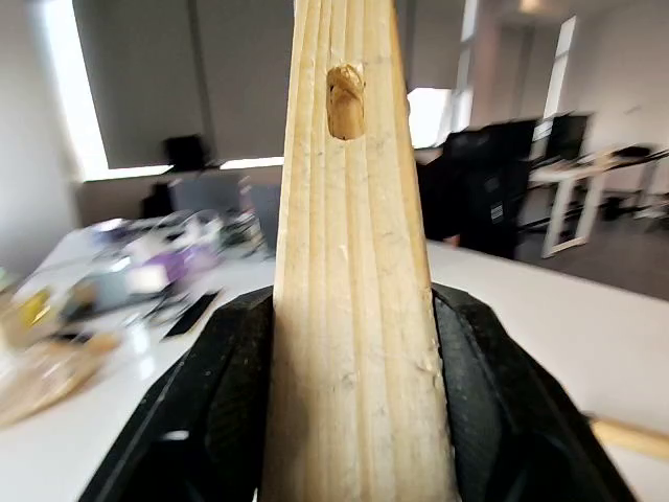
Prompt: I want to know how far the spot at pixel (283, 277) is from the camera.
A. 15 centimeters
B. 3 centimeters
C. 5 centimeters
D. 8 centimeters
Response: D

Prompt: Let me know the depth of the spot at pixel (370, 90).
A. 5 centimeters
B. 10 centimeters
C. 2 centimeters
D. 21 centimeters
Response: B

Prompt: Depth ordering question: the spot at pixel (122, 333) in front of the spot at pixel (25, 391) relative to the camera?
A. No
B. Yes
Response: A

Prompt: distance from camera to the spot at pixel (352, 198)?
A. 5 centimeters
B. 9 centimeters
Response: B

